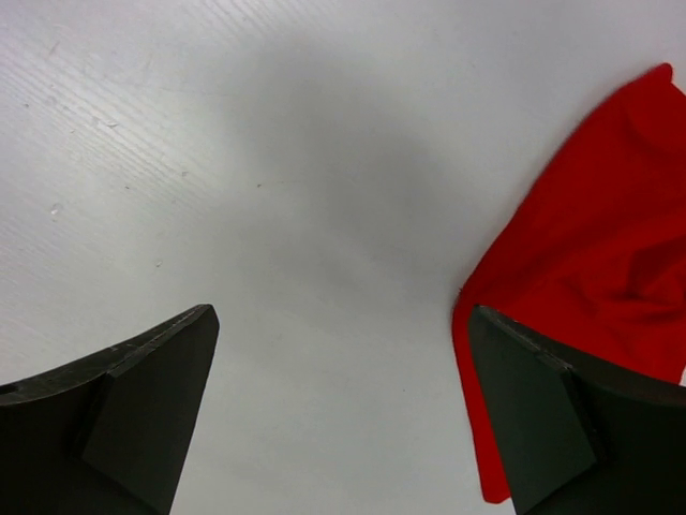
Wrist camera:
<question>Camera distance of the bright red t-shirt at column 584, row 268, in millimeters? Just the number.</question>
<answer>224</answer>
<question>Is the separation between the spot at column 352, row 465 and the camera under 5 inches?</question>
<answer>no</answer>
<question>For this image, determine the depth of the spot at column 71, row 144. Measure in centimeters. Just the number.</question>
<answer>19.1</answer>
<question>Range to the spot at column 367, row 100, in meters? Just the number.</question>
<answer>0.203</answer>
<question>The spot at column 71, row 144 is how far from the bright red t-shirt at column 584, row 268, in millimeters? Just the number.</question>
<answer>262</answer>
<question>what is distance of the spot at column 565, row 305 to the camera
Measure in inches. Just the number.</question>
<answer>10.3</answer>
